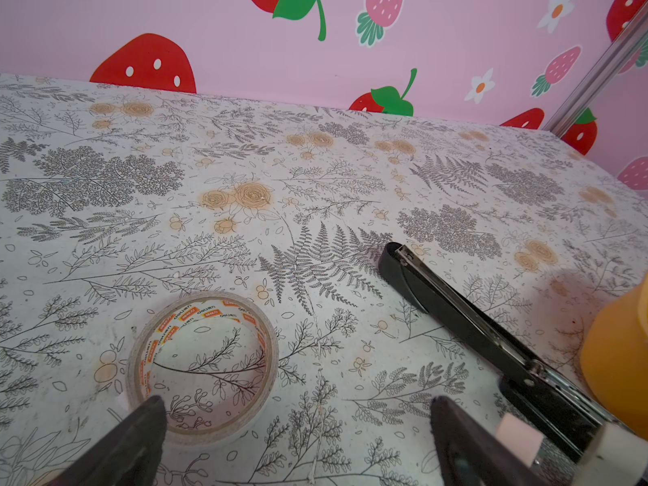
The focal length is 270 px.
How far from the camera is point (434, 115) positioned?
0.64 metres

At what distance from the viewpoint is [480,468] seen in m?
0.07

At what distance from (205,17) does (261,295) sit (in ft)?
1.37

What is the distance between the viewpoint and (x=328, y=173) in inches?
14.60

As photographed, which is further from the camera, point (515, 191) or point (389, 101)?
point (389, 101)

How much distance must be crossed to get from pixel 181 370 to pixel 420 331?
19.6 cm

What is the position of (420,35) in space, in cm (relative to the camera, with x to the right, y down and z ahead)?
(16.7, -34.4, 51.6)

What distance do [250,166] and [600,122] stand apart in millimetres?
815

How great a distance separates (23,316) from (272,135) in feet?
1.08

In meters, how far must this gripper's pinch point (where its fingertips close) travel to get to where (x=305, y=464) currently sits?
0.10

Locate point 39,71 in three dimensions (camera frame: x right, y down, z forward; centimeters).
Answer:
(-42.5, -23.9, 37.8)

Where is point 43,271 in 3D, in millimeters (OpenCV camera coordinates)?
(-218, 21, 192)

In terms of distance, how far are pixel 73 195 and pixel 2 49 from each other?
0.31 metres

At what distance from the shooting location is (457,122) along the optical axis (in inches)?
24.10

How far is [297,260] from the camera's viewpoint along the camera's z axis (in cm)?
26.2

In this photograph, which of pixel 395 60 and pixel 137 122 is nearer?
pixel 137 122

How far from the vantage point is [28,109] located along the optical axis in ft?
1.01

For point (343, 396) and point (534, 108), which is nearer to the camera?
point (343, 396)

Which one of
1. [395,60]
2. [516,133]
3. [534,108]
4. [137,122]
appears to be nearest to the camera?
[137,122]

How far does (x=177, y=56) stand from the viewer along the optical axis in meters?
0.42

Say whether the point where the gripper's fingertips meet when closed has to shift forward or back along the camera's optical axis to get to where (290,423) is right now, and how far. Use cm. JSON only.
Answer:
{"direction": "forward", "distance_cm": 8.2}

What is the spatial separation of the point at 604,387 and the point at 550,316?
7.4 centimetres

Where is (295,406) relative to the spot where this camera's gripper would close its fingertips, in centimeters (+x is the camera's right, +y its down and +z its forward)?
(-1.1, 5.0, 8.9)

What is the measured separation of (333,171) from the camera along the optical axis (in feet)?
1.24

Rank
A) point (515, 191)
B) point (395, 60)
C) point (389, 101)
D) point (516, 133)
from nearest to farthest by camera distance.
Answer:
point (515, 191), point (395, 60), point (389, 101), point (516, 133)

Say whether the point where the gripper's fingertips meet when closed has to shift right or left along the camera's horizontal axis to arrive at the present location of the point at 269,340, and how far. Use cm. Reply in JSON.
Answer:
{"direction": "left", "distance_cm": 2.9}

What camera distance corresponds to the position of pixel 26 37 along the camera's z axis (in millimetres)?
352
